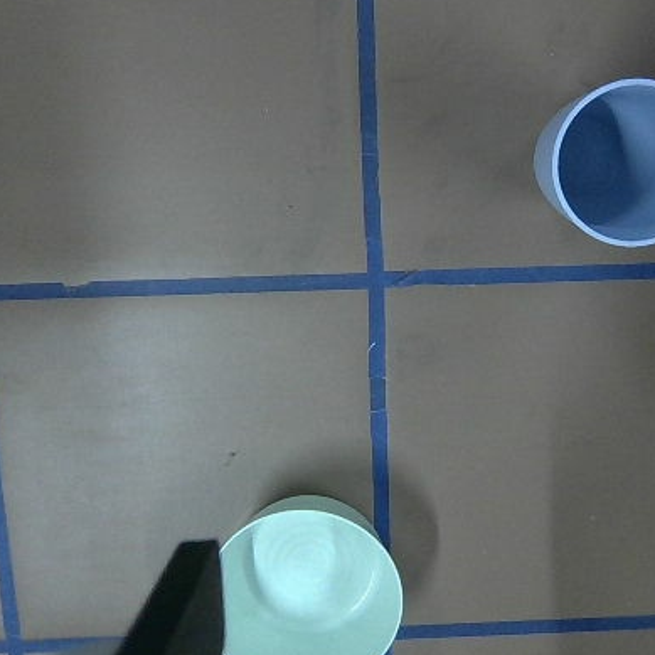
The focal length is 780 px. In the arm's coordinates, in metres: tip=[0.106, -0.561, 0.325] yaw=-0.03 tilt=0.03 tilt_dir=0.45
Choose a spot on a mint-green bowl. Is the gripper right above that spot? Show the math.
Mint-green bowl: at (308, 591)
Going straight down, the gripper lands at: (406, 312)
Error right in the image ≈ -0.067 m
Error up in the image ≈ -0.185 m
Image right, in the arm's axes = (cos(yaw), sin(yaw)) = (cos(-0.03), sin(-0.03)) = (1.000, -0.030)
Image up, in the arm's axes = (-sin(yaw), cos(yaw)) = (0.030, 1.000)
Move = error right * image right + error up * image up = -0.067 * (1.000, -0.030) + (-0.185) * (0.030, 1.000) = (-0.073, -0.183) m
Goal = tip + move = (0.106, -0.561) + (-0.073, -0.183) = (0.033, -0.744) m
Distance to move = sqrt((-0.073)^2 + (-0.183)^2) = 0.197 m
Lined up (within 0.02 m)? 0.197 >= 0.02, so no
